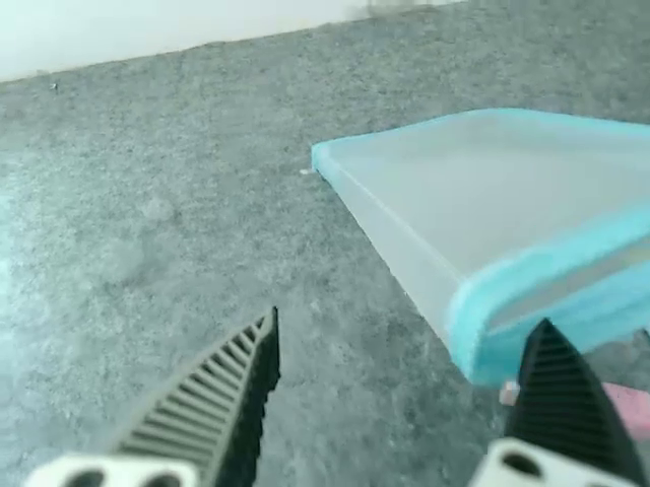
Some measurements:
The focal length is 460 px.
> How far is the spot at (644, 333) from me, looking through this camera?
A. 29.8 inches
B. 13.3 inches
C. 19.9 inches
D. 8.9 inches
D. 8.9 inches
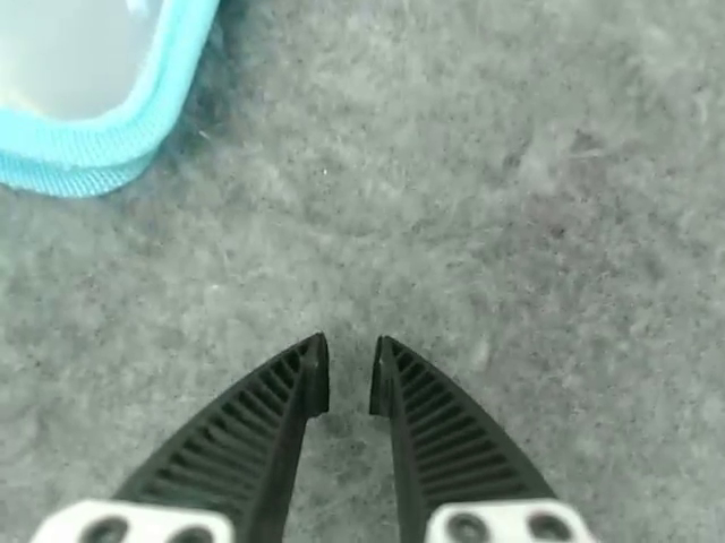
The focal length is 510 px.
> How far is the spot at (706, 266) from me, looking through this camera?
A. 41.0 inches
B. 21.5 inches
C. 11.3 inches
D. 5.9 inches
D. 5.9 inches
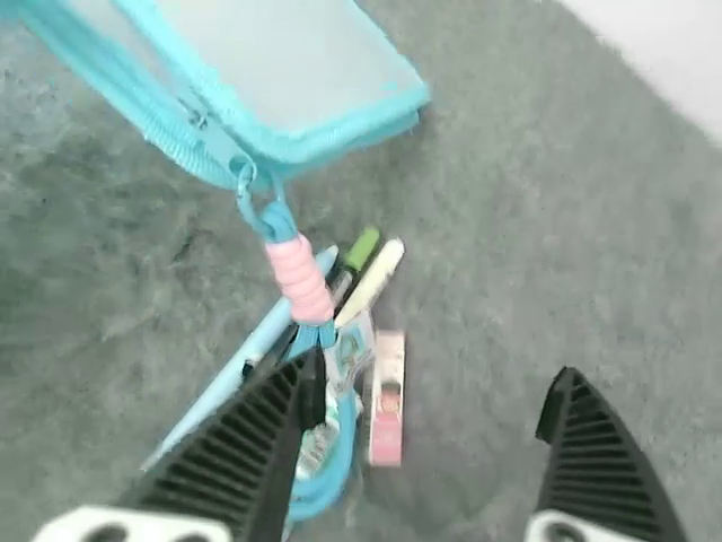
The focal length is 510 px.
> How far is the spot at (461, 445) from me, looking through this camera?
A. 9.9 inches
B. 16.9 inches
A. 9.9 inches
